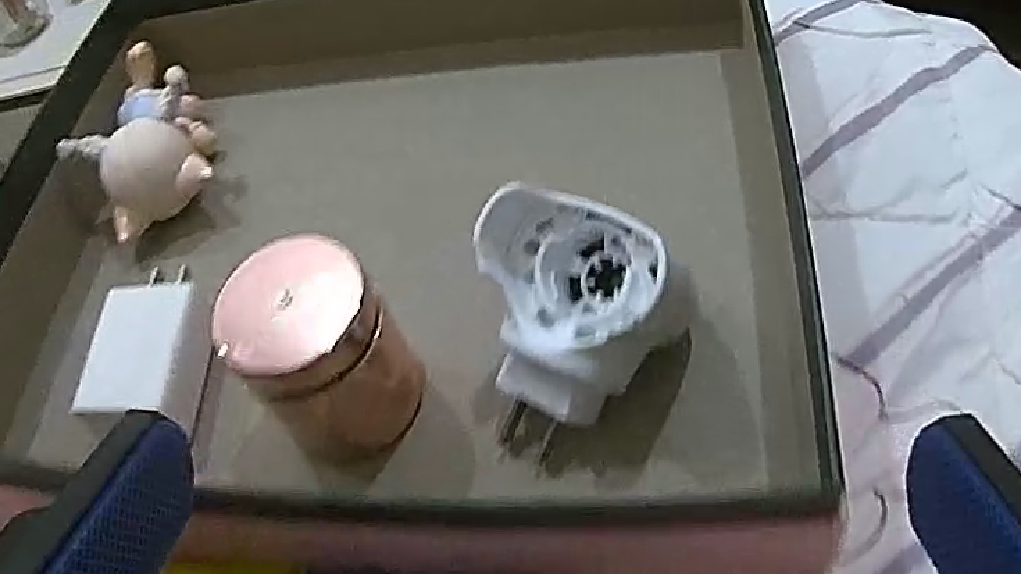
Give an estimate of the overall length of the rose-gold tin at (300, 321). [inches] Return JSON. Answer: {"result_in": 2.7}
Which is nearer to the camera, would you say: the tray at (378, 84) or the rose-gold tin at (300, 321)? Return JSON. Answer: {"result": "rose-gold tin"}
